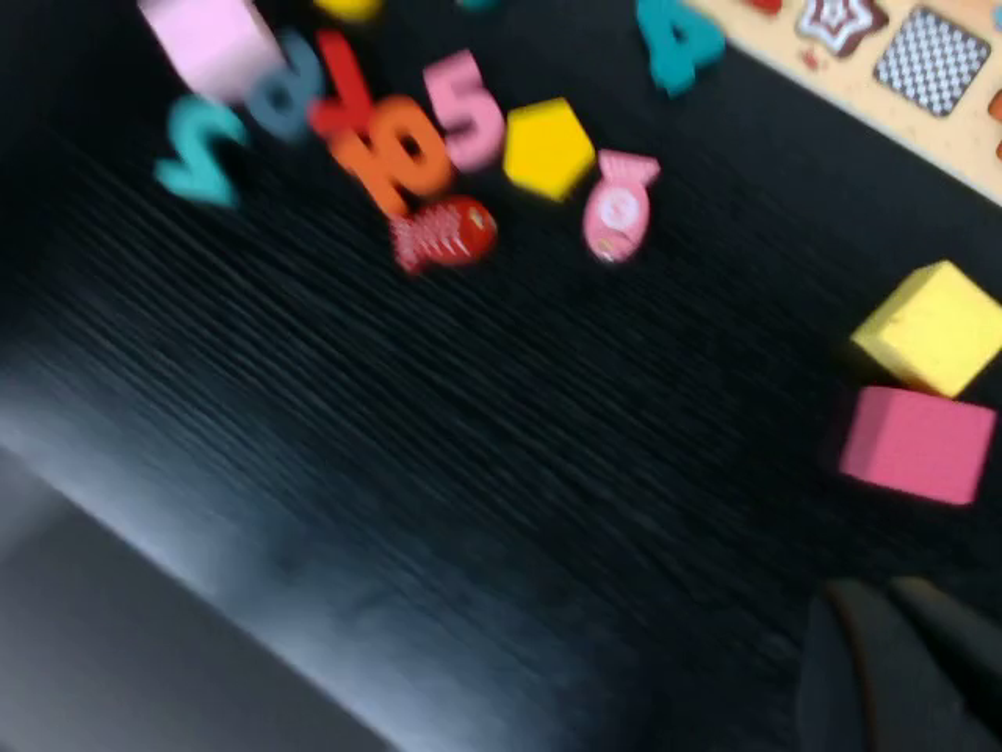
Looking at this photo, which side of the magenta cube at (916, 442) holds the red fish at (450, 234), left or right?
left
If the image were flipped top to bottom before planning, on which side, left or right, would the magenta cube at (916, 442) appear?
right
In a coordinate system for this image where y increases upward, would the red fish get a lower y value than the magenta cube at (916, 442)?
no
